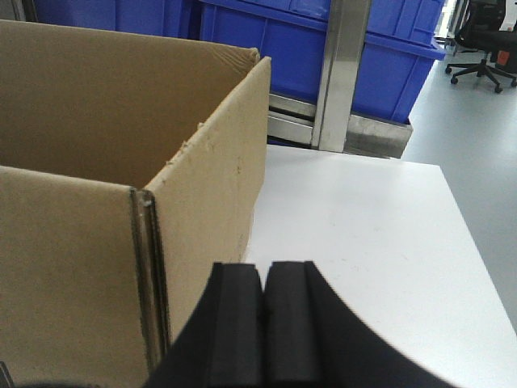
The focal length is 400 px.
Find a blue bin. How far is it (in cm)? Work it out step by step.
Location: (396, 65)
Opposite edges: (390, 119), (406, 41)
Size in the image = √((406 − 390)² + (119 − 41)²) = 80 px
Real size ≈ 15.9 cm
Depth = focal length × real size / size in the image = 400 × 15.9 / 80 = 79.5 cm
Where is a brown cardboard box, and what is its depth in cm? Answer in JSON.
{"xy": [114, 229], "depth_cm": 17.8}
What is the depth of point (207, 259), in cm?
26.7
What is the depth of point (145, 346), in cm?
21.2
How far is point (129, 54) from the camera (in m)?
0.424
